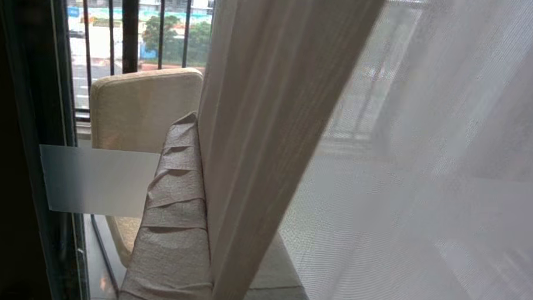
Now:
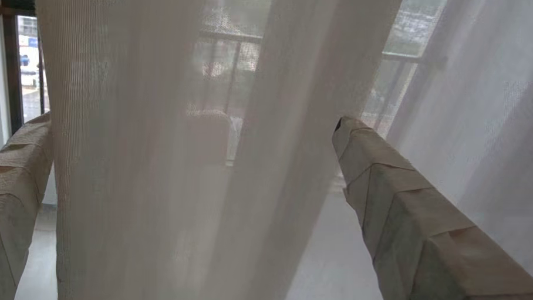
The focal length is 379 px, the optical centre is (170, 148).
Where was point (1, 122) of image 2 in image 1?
out of view
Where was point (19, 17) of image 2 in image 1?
out of view
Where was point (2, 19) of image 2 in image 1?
out of view
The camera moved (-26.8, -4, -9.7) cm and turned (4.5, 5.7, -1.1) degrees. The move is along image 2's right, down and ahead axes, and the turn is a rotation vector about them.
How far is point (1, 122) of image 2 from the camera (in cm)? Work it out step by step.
Match in image 1: out of view, so can't triangulate
Depth by eye ≈ 189.8 cm
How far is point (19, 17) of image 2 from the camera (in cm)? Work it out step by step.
Match in image 1: out of view, so can't triangulate
Depth by eye ≈ 174.8 cm
